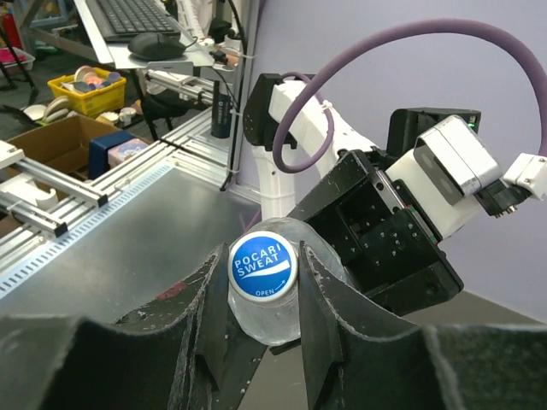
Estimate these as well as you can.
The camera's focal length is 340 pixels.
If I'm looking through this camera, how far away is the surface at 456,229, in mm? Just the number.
215

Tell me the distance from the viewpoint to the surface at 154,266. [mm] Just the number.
711

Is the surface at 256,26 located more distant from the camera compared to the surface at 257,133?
yep

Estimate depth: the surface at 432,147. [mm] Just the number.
193

